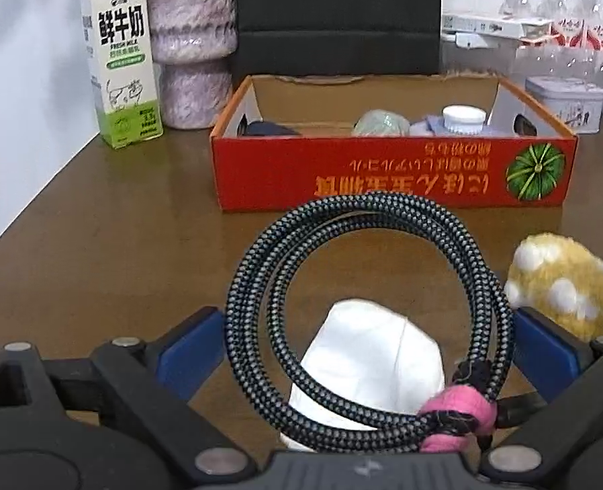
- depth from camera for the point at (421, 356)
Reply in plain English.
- The depth of the point at (421, 356) is 26.6 cm.
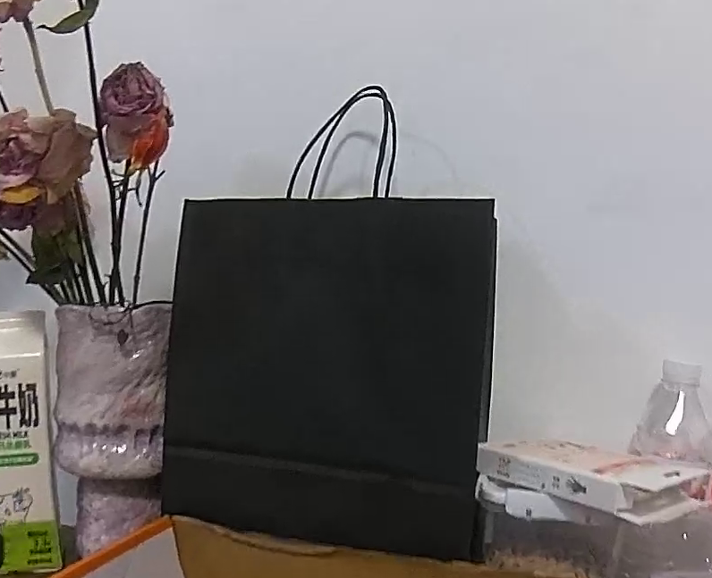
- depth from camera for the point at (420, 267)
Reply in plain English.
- The depth of the point at (420, 267) is 46.0 cm.
